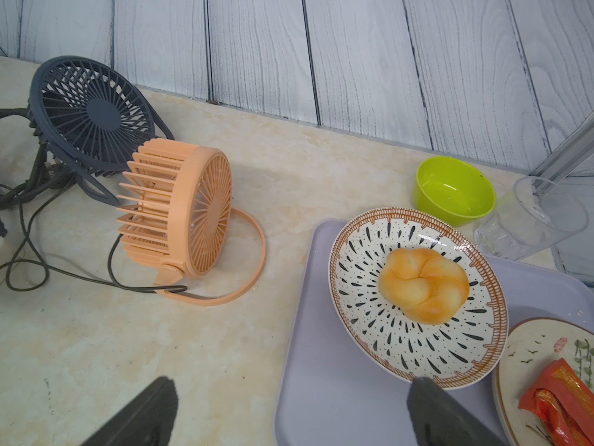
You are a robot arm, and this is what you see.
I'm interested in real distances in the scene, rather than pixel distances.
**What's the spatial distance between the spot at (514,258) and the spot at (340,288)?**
approx. 245 mm

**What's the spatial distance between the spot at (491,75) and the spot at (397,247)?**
approx. 295 mm

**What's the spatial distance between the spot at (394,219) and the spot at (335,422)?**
approx. 231 mm

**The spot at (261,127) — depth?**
approx. 474 mm

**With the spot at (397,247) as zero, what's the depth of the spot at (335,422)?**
approx. -104 mm

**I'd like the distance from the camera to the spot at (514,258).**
approx. 334 mm

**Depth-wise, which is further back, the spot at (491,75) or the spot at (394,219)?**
the spot at (491,75)

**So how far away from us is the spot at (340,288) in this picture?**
approx. 288 mm

